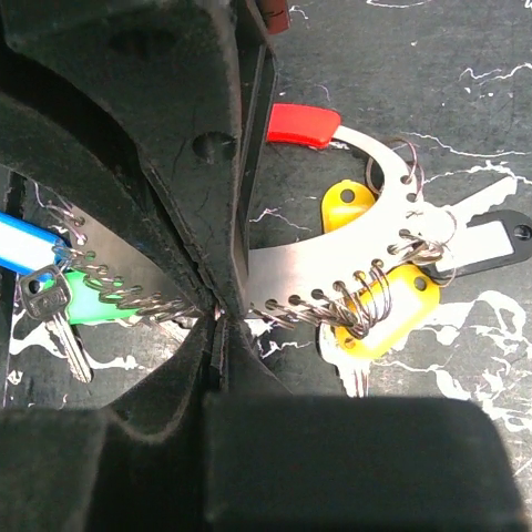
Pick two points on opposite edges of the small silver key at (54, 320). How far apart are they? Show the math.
True size ≈ 4.8 cm
Endpoints: (38, 271), (73, 376)
Size in pixels = √((73 − 38)² + (376 − 271)²) = 111 px
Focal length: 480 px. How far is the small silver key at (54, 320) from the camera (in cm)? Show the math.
Distance from the camera = focal length × true size / size in pixels = 480 × 4.8 / 111 = 20.8 cm
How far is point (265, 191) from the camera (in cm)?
20.3
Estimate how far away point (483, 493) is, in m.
0.03
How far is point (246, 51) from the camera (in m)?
0.11
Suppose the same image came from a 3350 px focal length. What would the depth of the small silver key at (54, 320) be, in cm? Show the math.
Distance from the camera = focal length × true size / size in pixels = 3350 × 4.8 / 111 = 144.9 cm
